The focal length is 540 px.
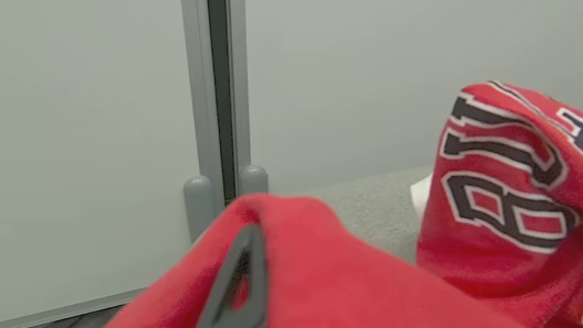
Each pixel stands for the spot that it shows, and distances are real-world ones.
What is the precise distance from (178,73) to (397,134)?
1.114 ft

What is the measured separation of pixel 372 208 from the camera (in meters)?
0.408

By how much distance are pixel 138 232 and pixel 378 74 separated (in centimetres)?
39.8

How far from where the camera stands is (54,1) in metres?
0.581

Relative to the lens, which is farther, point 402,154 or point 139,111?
point 402,154

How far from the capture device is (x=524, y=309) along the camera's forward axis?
0.694ft

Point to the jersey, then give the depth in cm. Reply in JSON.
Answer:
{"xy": [568, 207], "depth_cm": 20.5}

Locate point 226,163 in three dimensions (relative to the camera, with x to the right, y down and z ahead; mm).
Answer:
(-92, 0, 743)

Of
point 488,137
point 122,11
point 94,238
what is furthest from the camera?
point 94,238

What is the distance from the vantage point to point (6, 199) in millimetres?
639

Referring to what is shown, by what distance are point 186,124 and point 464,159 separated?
1.692ft

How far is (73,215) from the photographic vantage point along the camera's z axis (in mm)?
679

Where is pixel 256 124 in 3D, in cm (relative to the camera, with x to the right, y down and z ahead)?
(-4.8, -5.1, 72.8)

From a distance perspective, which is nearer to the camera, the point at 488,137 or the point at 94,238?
the point at 488,137

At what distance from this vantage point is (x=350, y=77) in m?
0.749

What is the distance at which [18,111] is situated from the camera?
23.95 inches

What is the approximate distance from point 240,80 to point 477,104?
0.515 meters

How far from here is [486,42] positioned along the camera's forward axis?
80.4 centimetres
